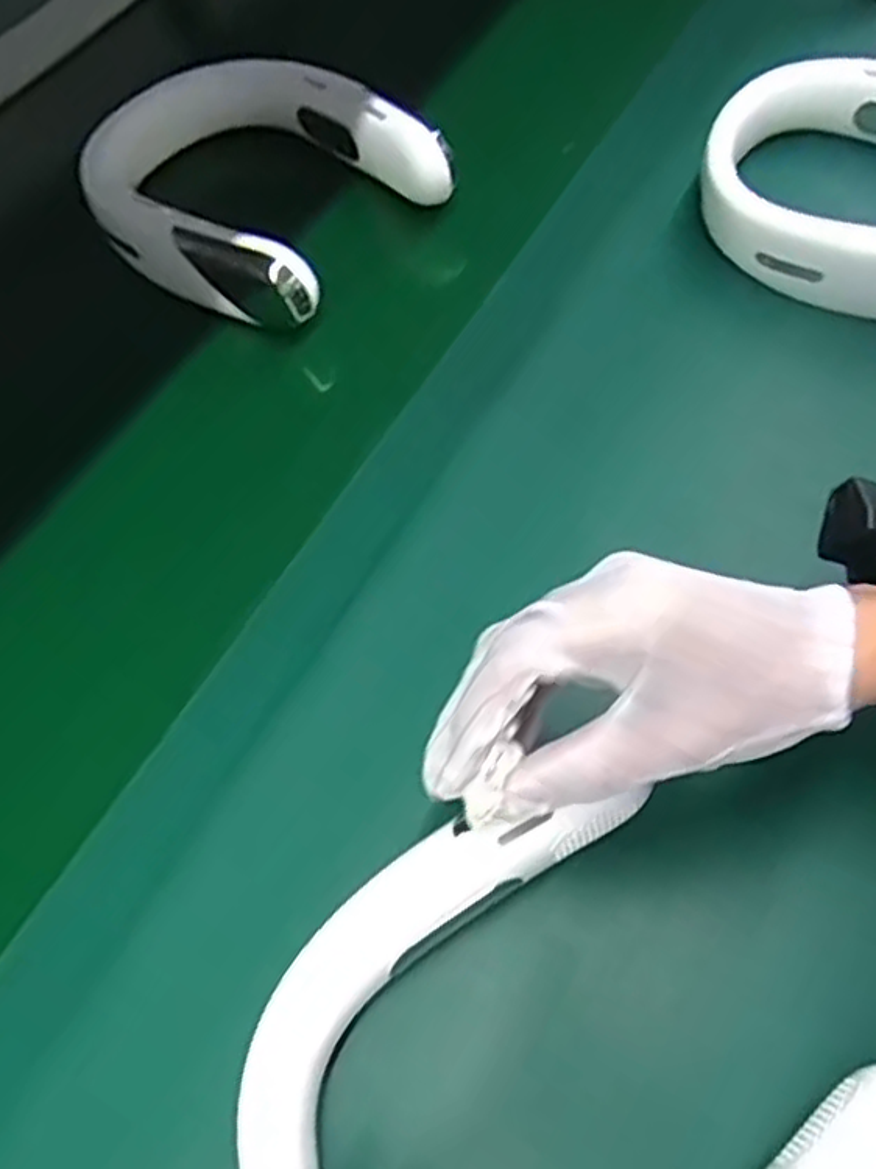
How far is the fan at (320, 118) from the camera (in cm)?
59.4
